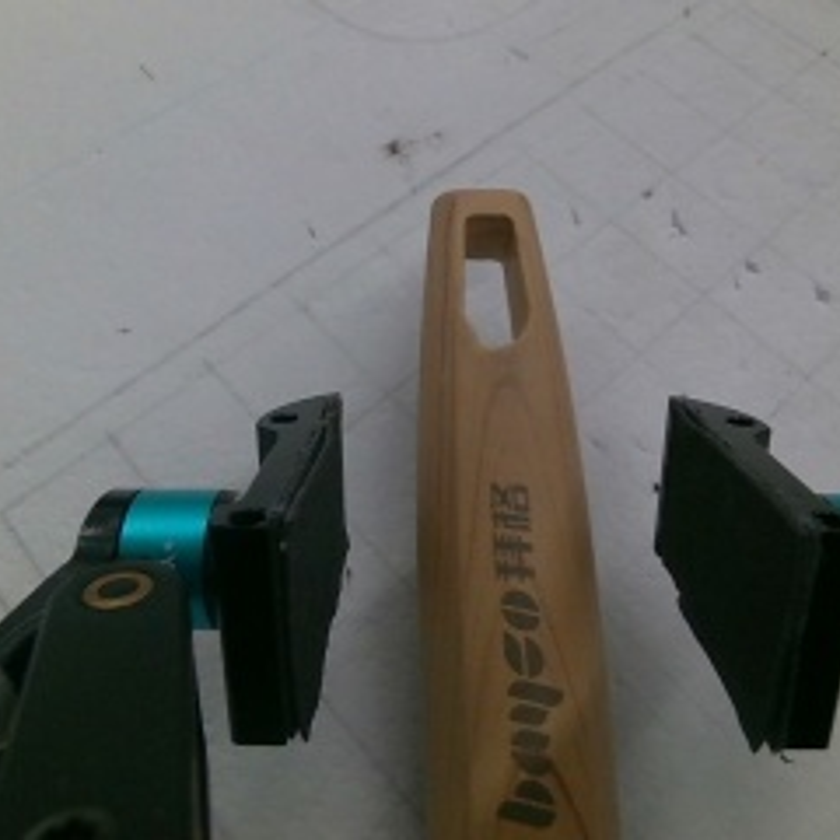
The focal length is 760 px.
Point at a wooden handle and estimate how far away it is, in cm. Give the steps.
Position in the image: (502, 579)
Opposite edges: (419, 519), (587, 512)
Size in the image = √((587 − 419)² + (519 − 512)²) = 168 px
True size ≈ 2.2 cm
Depth = focal length × true size / size in the image = 760 × 2.2 / 168 = 10.0 cm
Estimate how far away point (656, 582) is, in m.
0.119
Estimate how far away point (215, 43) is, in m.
0.168
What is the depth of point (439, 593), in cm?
9.6
